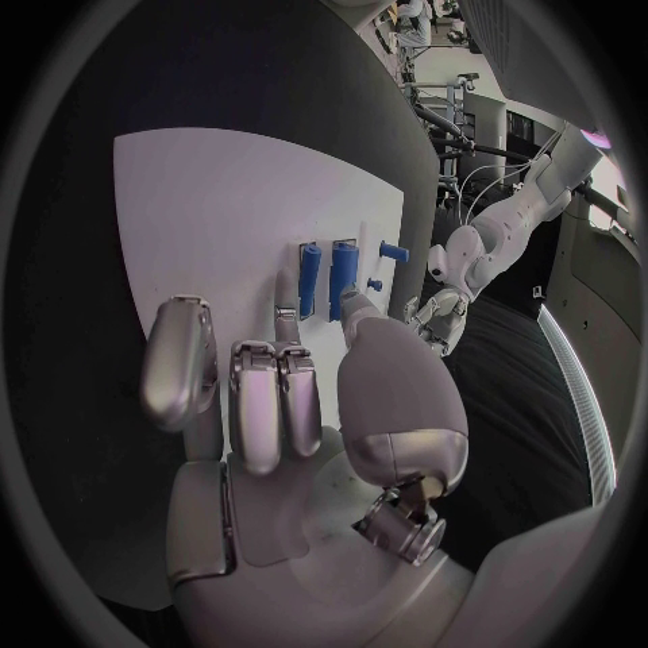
Estimate how far from the lens the blue block seen at column 344, row 278 is. Reply in plain English. It's 16.5 centimetres away.
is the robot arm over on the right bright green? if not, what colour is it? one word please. white
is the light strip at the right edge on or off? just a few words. it's switched on
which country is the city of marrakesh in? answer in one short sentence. marrakesh is in morocco.
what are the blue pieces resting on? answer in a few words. a pale white board
